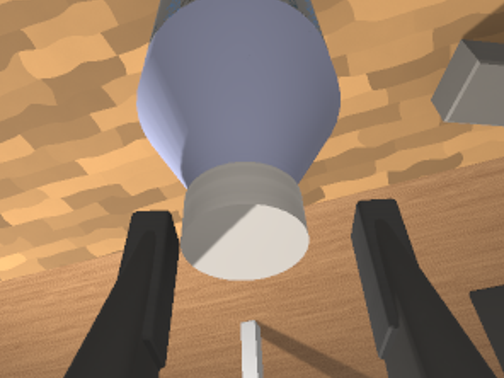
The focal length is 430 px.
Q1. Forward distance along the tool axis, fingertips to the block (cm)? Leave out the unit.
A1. 13.4

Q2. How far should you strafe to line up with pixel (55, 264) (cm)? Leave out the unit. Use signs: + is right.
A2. -18.0

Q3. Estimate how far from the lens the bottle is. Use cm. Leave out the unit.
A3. 10.9

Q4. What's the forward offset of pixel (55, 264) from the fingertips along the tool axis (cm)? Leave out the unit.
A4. 15.2

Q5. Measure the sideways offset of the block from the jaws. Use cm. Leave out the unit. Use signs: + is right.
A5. 14.0

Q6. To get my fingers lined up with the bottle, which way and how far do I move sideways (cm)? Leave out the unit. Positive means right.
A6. -0.6

